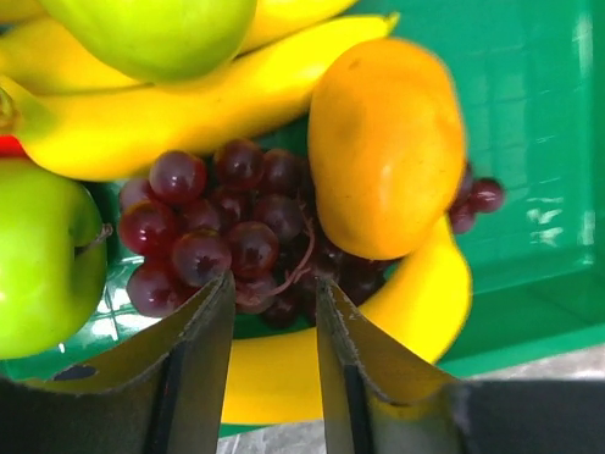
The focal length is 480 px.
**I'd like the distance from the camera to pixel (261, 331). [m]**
0.209 metres

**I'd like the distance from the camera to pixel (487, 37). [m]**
0.255 metres

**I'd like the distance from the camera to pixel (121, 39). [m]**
0.136 metres

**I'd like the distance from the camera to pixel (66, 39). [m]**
0.166 metres

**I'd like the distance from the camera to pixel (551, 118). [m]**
0.271 metres

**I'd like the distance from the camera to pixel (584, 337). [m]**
0.233 metres

